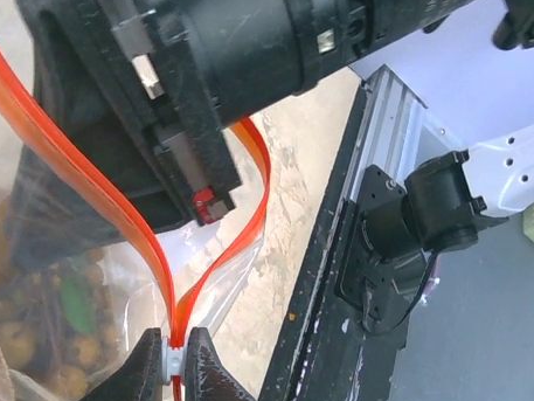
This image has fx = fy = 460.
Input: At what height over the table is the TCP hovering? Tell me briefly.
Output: The tool tip's height over the table is 21.4 cm.
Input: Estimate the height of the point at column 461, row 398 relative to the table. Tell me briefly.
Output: The point at column 461, row 398 is 0.0 cm above the table.
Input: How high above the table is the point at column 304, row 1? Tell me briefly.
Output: Relative to the table, the height of the point at column 304, row 1 is 27.6 cm.
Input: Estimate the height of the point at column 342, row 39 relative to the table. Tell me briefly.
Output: The point at column 342, row 39 is 27.2 cm above the table.
